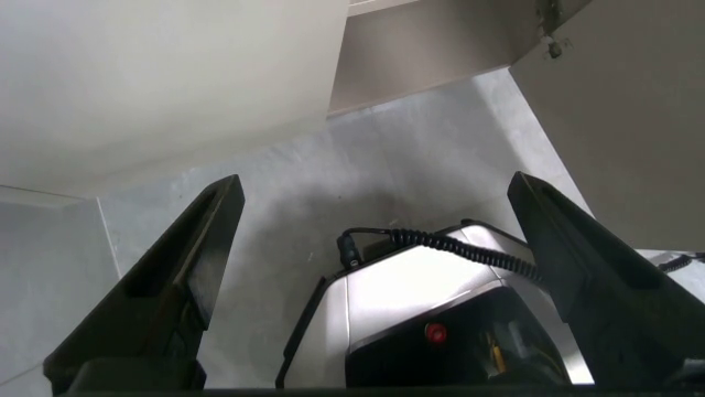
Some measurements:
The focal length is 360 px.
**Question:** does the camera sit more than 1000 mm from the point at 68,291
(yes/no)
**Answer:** no

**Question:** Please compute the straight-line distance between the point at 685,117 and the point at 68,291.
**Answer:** 860 mm

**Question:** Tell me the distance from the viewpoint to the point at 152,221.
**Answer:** 667 mm

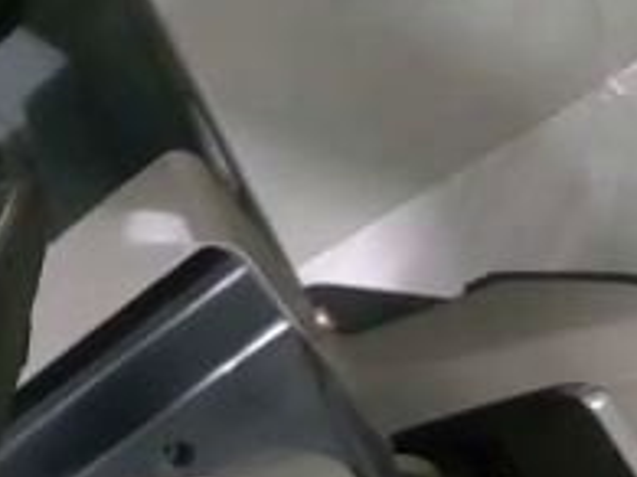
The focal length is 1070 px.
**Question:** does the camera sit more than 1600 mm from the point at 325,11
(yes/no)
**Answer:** no

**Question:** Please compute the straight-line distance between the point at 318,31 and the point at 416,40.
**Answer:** 82 mm

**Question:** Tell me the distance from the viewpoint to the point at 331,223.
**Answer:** 932 mm

